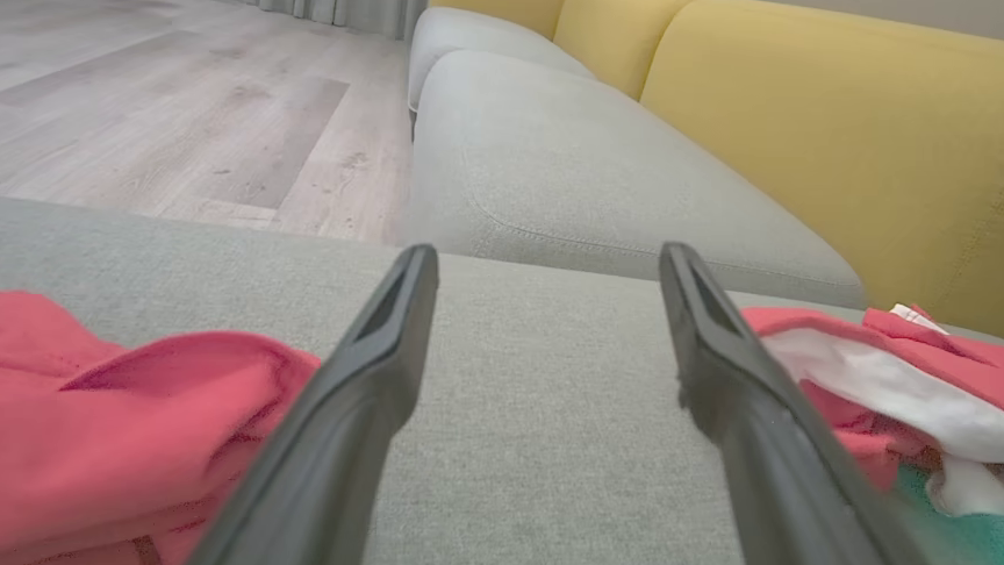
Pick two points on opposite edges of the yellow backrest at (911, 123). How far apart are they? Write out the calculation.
Actual size ≈ 39.5 cm
Edges: (865, 285), (938, 30)
Size in the image = √((938 − 865)² + (285 − 30)²) = 265 px
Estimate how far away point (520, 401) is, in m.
0.273
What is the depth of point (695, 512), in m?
0.238
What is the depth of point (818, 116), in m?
0.952
